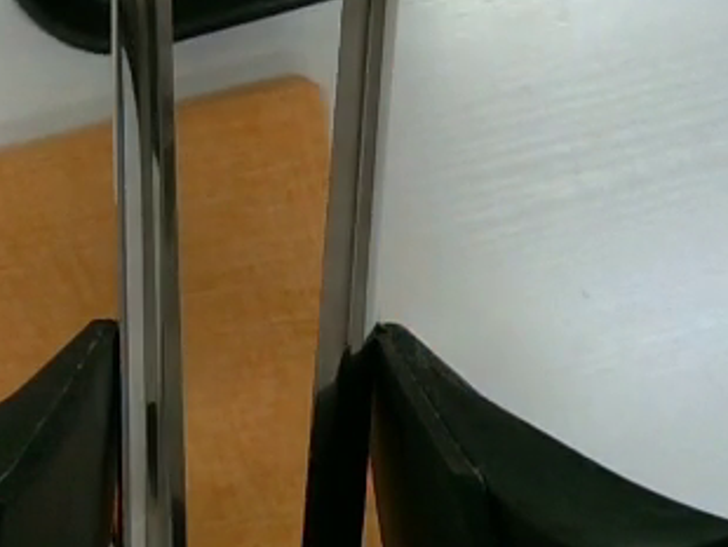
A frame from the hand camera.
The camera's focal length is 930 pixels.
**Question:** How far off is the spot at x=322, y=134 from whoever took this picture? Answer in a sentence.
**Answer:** The camera depth at the spot at x=322, y=134 is 302 mm.

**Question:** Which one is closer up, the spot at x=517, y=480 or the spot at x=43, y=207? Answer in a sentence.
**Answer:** Of the spot at x=517, y=480 and the spot at x=43, y=207, the shallower in depth is the spot at x=517, y=480.

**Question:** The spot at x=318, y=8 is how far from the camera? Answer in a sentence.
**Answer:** The spot at x=318, y=8 is at a depth of 307 mm.

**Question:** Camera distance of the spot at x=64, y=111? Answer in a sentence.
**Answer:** From the look of it, the spot at x=64, y=111 is 317 mm from the camera.

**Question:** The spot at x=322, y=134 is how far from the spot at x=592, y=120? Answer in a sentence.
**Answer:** Measured in 3D, the distance from the spot at x=592, y=120 to the spot at x=322, y=134 is 93 mm.

